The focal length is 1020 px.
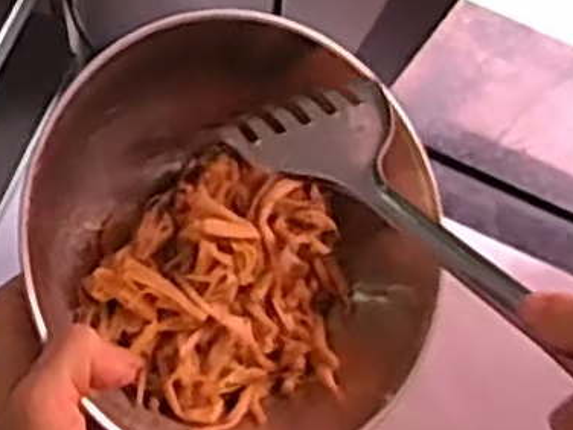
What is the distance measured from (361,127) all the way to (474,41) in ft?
3.412

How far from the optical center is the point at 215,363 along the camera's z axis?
0.442m

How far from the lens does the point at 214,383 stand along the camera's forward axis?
44.1cm

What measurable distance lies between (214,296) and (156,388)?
1.82 inches

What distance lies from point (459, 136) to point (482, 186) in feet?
0.231

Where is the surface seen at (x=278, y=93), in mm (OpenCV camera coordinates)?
(-4, -57, 483)

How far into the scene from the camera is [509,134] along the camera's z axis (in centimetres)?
140.1

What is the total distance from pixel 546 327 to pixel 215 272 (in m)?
0.163

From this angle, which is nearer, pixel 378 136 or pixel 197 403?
pixel 378 136

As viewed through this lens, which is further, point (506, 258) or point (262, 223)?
point (506, 258)

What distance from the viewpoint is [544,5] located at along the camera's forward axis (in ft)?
5.713

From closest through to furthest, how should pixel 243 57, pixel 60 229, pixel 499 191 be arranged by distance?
pixel 60 229, pixel 243 57, pixel 499 191

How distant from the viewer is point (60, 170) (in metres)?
0.423

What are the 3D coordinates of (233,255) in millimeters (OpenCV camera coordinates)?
(-22, 17, 436)

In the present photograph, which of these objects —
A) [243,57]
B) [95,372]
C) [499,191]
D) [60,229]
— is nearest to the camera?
[95,372]

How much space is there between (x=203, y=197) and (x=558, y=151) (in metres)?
1.053

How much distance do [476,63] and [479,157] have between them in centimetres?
13.1

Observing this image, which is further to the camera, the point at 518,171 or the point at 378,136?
the point at 518,171

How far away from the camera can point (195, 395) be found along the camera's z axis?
17.23 inches

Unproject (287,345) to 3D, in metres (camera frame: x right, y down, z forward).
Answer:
(0.000, 0.058, 0.461)

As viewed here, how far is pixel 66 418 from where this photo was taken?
0.358 meters

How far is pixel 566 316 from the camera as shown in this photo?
0.989 feet

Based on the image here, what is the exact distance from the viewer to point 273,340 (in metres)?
0.461
